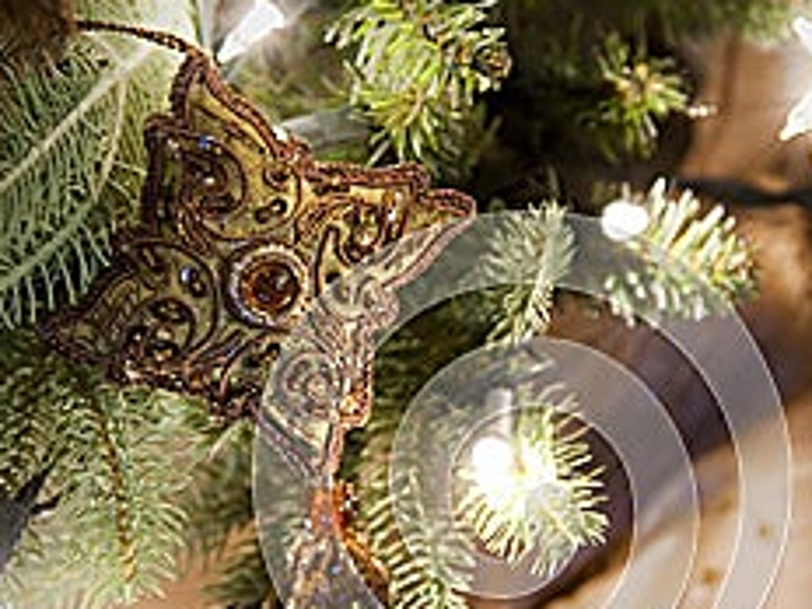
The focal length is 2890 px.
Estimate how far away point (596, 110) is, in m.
0.779
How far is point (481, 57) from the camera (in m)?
0.688
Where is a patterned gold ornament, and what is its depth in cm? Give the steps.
Pixel: (250, 253)
Edge pixels: (47, 334), (463, 194)
Span in the image = √((463 − 47)² + (334 − 194)²) = 439 px
Physical span ≈ 10.0 cm
Distance from the camera = focal length × physical span ÷ span in the image = 2890 × 10.0 ÷ 439 = 65.8 cm
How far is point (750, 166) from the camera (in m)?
0.798
